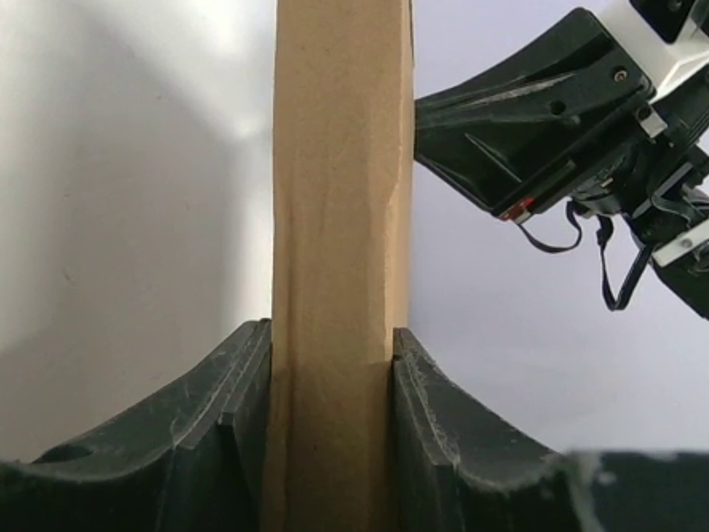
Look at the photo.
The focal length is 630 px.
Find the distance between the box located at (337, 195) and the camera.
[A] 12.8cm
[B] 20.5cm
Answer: A
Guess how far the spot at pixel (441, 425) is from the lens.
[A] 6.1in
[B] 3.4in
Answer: B
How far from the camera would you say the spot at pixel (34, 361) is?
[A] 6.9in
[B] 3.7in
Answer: A
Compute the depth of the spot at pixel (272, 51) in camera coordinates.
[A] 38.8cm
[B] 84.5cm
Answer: A
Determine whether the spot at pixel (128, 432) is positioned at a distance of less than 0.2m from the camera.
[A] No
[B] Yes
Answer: B
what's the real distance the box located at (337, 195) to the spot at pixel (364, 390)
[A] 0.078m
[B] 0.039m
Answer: B
